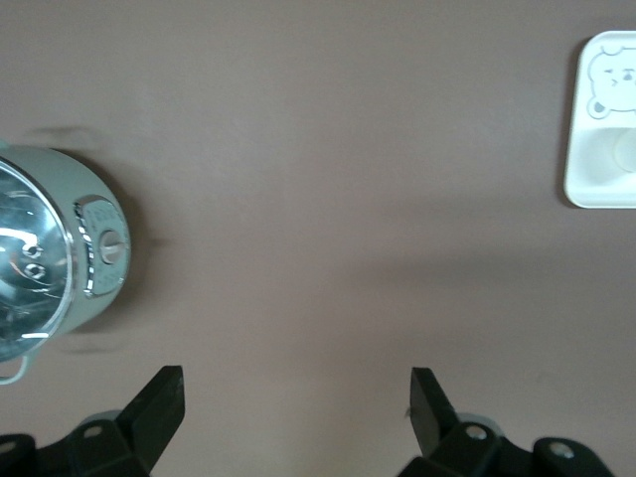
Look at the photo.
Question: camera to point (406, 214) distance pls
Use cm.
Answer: 53.2 centimetres

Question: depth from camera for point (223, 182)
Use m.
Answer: 0.526 metres

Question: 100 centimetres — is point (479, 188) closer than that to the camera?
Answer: yes

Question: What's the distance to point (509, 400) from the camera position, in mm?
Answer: 581 millimetres

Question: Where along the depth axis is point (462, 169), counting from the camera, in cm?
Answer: 52.1 centimetres

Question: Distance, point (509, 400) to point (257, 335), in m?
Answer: 0.393 metres

